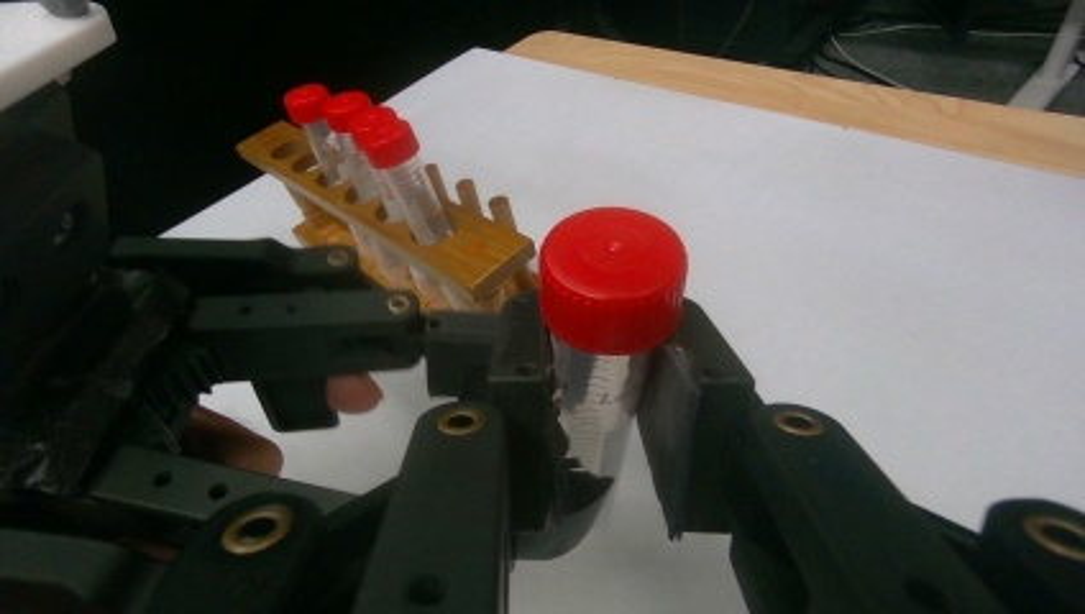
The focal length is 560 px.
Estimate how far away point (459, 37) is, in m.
1.362
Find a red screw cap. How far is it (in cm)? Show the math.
Location: (382, 134)
Edges: (364, 147), (407, 125)
Size in the image = √((407 − 364)² + (147 − 125)²) = 48 px
Real size ≈ 1.8 cm
Depth = focal length × real size ÷ size in the image = 560 × 1.8 ÷ 48 = 21.0 cm
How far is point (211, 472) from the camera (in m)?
0.087
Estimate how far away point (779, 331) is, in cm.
27.3
